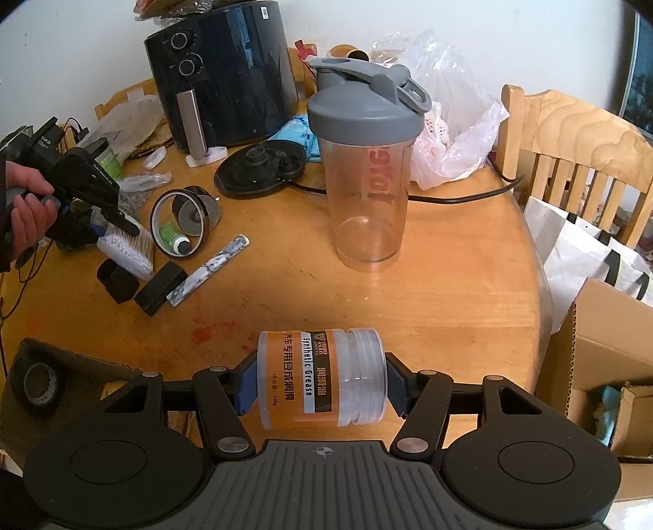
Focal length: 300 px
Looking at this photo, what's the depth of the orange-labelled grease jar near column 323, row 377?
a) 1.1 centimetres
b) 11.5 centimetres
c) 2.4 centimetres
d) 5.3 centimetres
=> b)
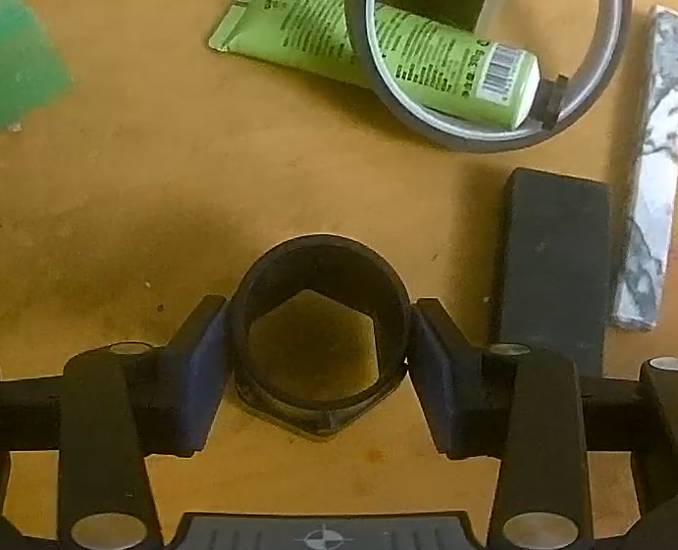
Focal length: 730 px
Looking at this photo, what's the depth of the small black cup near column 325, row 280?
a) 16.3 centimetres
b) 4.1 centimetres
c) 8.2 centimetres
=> a)
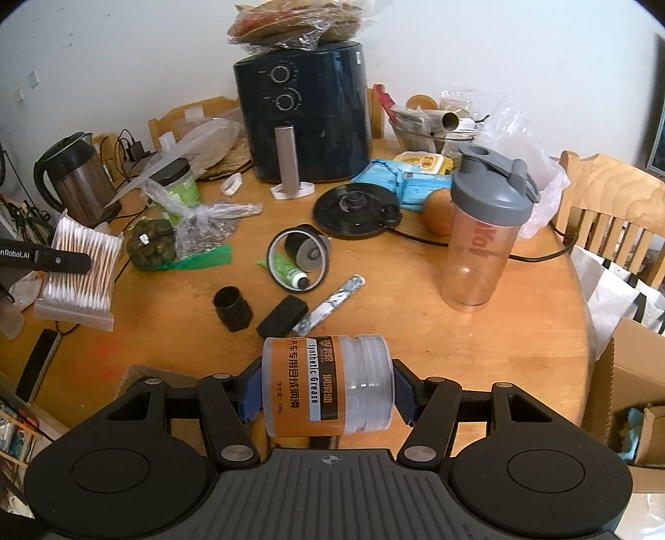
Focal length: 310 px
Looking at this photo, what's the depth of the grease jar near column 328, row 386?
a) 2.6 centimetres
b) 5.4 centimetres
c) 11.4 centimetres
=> c)
